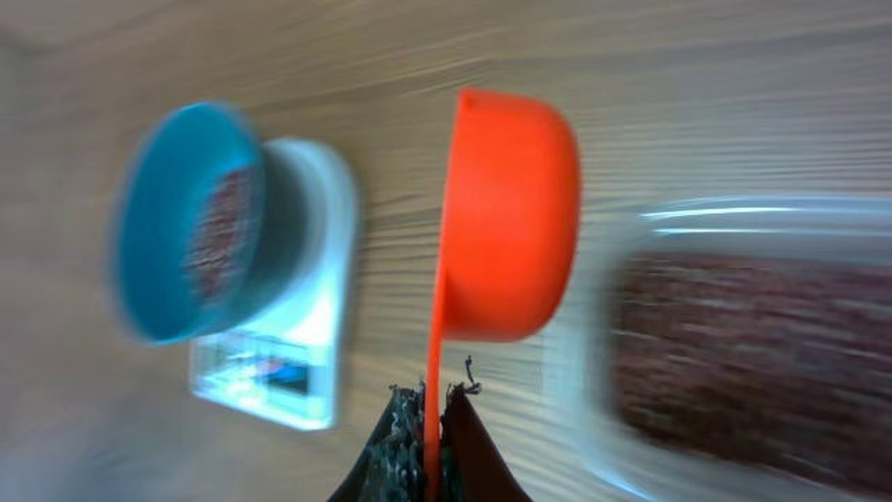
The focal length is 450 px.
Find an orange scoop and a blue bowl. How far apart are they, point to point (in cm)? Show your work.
Orange scoop: pixel (509, 225), depth ≈ 9.4 cm
Blue bowl: pixel (202, 147), depth ≈ 35.2 cm
Difference across the image ≈ 21.5 cm
Depth difference = 35.2 - 9.4 = 25.8 cm
Total distance = sqrt(difference across the image^2 + depth difference^2) = sqrt(21.5^2 + 25.8^2) = 33.6 cm
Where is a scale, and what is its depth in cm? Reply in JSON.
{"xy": [265, 363], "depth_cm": 35.9}
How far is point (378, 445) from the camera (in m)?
0.069
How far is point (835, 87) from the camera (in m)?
0.218
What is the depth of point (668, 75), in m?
0.258
